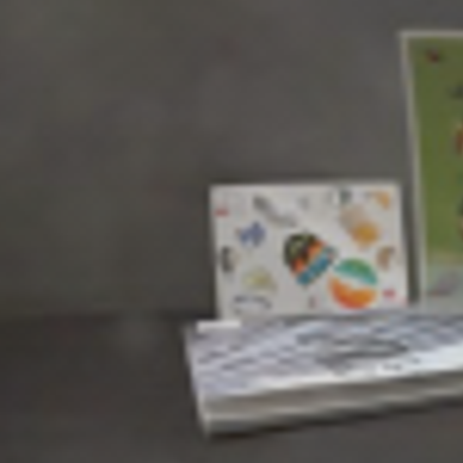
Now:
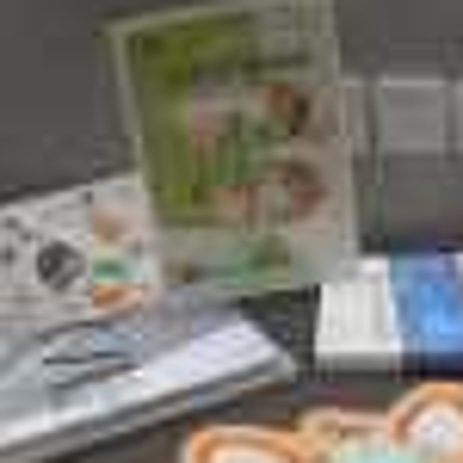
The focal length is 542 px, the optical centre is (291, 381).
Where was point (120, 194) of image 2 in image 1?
[376, 199]
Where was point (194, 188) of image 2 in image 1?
[462, 199]
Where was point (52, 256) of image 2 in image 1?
[301, 245]
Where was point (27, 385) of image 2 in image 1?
[286, 353]
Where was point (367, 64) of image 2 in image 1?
out of view
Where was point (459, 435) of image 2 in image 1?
out of view
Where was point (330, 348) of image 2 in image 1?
out of view
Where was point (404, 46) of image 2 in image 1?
out of view
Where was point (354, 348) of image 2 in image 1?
out of view
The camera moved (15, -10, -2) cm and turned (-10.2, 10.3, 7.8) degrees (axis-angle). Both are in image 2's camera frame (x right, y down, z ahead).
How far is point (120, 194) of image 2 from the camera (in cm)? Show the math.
Same point in image 1: (376, 199)
Lens distortion: too large to triangulate
Depth: about 56.1 cm
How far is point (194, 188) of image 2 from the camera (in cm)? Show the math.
Same point in image 1: (462, 199)
Lens distortion: too large to triangulate
Depth: about 51.8 cm
